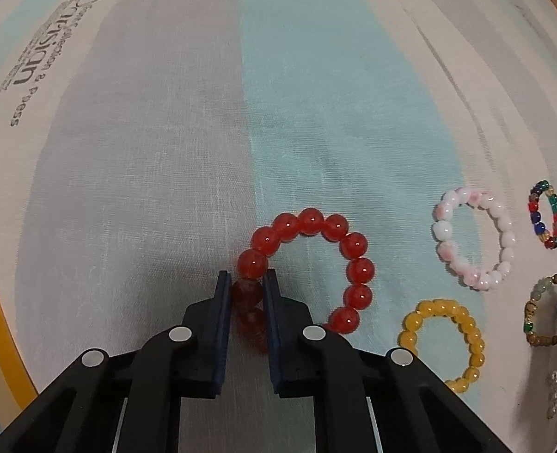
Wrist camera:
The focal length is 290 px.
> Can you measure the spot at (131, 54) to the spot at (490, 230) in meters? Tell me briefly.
It comes to 0.307 m.
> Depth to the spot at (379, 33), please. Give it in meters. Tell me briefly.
0.218 m or so.
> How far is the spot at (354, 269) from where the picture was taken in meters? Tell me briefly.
Depth: 0.140 m.
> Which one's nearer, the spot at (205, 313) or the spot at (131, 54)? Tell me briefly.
It looks like the spot at (205, 313) is nearer.
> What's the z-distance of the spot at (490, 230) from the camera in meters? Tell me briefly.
Around 0.157 m.
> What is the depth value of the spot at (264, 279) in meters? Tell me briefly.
The camera is 0.118 m from the spot at (264, 279).
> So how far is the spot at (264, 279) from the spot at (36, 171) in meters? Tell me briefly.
They're about 0.171 m apart.
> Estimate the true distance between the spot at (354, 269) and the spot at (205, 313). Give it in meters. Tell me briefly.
It comes to 0.081 m.
